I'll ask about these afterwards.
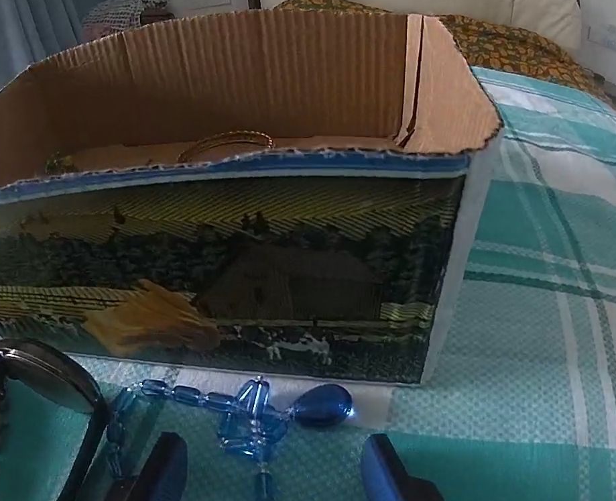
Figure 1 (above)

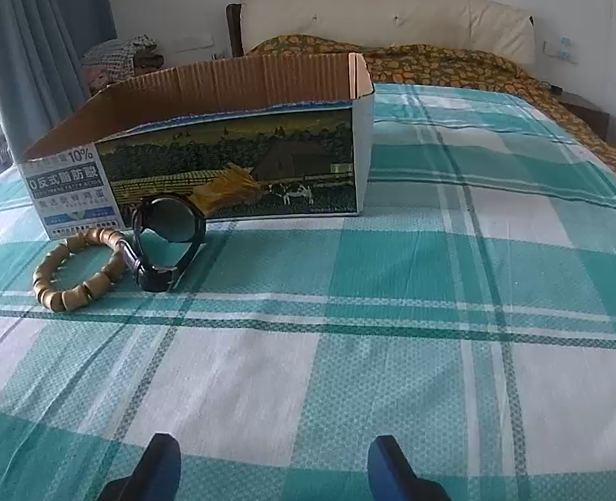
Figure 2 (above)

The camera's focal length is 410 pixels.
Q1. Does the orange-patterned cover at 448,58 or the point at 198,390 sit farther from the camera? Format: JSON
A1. {"result": "orange-patterned cover at 448,58"}

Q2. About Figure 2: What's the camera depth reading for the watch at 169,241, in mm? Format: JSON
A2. {"result_mm": 288}

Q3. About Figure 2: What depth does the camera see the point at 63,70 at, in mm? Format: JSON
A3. {"result_mm": 1562}

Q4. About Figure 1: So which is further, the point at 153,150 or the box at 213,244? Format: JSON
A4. {"result": "point at 153,150"}

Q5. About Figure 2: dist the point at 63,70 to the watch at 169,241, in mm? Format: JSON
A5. {"result_mm": 1851}

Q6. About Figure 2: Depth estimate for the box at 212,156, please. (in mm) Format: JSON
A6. {"result_mm": 273}

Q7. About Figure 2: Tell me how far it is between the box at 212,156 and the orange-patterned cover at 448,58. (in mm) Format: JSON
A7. {"result_mm": 2060}

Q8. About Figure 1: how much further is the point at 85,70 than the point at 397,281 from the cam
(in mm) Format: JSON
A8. {"result_mm": 151}

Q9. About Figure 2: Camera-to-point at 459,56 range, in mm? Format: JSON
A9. {"result_mm": 1877}

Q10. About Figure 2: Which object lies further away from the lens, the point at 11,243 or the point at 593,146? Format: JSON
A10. {"result": "point at 593,146"}

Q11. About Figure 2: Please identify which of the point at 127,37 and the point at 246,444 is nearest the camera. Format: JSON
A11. {"result": "point at 246,444"}

